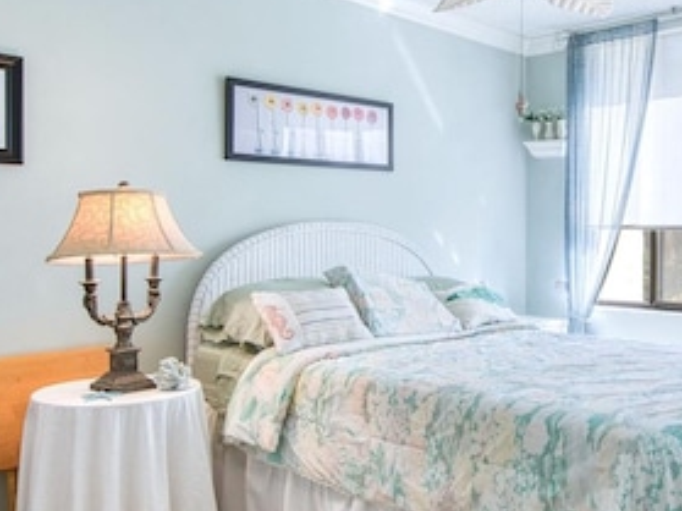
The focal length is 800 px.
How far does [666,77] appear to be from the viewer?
478 cm

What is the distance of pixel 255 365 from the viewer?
3.42 m

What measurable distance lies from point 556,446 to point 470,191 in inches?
124

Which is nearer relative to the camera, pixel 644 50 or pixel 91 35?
pixel 91 35

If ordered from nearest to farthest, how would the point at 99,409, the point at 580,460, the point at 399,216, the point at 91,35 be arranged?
the point at 580,460 < the point at 99,409 < the point at 91,35 < the point at 399,216

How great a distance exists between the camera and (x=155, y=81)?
375 cm

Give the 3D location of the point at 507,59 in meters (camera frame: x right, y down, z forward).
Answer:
(1.18, -1.39, 5.53)

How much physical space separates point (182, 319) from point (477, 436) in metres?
1.80

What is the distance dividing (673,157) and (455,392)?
2.89 meters

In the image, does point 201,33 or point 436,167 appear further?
point 436,167

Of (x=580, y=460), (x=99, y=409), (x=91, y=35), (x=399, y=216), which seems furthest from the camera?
(x=399, y=216)

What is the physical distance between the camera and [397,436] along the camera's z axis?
110 inches

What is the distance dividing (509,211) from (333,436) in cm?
302

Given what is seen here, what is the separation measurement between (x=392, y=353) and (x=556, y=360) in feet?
2.20

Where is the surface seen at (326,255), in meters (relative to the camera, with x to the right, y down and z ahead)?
(-0.06, -0.01, 4.36)

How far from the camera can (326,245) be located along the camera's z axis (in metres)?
4.36

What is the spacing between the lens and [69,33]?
138 inches

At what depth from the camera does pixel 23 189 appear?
133 inches

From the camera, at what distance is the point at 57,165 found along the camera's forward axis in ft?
11.4

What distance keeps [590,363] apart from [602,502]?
1090 millimetres

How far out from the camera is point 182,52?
151 inches

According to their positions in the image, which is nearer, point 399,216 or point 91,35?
point 91,35

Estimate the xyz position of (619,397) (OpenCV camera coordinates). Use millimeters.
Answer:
(889, 451, 2487)
